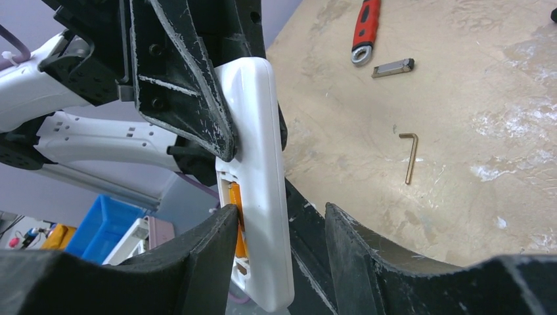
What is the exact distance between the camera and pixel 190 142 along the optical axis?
39.6 cm

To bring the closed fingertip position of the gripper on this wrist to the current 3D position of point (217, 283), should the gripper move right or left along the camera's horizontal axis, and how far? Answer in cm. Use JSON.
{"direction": "left", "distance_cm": 2.2}

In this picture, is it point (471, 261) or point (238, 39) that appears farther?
point (471, 261)

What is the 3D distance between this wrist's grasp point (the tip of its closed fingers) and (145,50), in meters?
0.114

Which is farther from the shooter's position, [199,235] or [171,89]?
[171,89]

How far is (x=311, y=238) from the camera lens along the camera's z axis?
36.3cm

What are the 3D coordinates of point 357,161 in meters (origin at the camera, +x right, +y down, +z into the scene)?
(0.094, 0.000, 0.364)

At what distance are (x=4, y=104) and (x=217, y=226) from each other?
368mm

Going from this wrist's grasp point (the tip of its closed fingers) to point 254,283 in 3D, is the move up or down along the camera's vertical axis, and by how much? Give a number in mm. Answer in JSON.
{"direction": "down", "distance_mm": 38}

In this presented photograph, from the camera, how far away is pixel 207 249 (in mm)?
88

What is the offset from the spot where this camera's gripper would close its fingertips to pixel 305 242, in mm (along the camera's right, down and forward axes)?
(30, 78, 218)

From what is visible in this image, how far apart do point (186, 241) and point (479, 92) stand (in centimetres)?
32.5

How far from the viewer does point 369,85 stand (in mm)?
404

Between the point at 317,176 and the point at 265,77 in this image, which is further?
the point at 317,176

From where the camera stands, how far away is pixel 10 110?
324 mm

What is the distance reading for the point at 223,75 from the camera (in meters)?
0.133

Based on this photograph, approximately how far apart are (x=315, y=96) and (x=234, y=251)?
381mm

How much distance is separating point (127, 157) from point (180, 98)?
30.4 centimetres

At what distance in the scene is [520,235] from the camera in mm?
225

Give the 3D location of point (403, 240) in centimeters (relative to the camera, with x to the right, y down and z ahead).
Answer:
(12.0, 7.9, 28.4)

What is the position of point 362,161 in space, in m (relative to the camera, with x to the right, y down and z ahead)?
(0.099, 0.000, 0.357)

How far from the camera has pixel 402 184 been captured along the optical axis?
0.309 metres

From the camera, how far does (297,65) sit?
55.4cm

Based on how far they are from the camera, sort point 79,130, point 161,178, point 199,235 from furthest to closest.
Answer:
point 161,178
point 79,130
point 199,235

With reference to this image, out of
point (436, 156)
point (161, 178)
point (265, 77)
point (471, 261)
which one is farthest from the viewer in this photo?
point (161, 178)

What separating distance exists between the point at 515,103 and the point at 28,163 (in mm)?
603

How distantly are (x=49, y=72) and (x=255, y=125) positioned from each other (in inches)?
10.00
